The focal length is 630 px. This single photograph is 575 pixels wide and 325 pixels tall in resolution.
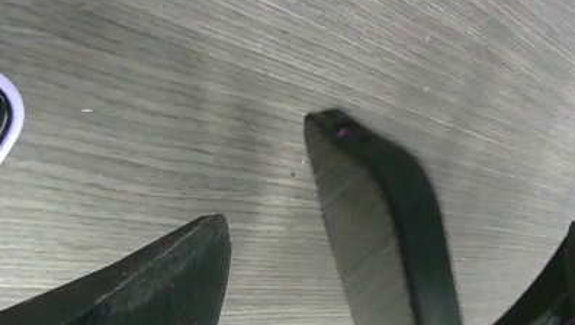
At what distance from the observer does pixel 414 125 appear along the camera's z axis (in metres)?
0.304

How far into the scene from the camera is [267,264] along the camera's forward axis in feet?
0.896

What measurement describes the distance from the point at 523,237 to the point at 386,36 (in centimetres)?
21.2

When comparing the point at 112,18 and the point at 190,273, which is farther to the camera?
the point at 112,18

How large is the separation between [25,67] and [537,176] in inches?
12.62

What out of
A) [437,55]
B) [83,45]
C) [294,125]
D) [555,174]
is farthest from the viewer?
[555,174]

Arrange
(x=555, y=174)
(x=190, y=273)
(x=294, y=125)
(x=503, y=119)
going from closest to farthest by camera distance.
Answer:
(x=190, y=273) → (x=294, y=125) → (x=503, y=119) → (x=555, y=174)

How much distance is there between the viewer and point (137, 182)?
22.4cm

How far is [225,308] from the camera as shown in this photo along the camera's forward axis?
26.7cm

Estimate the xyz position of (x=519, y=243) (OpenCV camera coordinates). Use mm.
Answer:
(159, 56, 411)

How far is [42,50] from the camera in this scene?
193 millimetres

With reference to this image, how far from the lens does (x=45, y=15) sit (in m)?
0.190

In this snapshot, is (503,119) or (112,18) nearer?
(112,18)

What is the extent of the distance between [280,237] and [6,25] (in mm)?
133

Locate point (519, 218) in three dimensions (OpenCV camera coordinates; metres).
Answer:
(0.155, 0.038, 0.400)

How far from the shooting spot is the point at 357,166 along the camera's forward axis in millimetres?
137

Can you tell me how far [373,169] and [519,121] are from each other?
26.2 centimetres

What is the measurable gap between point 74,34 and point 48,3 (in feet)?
0.036

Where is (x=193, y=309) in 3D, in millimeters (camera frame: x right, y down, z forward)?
(-17, 29, 127)

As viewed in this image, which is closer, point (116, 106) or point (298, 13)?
point (116, 106)

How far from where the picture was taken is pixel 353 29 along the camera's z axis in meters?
0.261

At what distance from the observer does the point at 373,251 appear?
14.3 cm

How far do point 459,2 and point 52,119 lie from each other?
190 millimetres
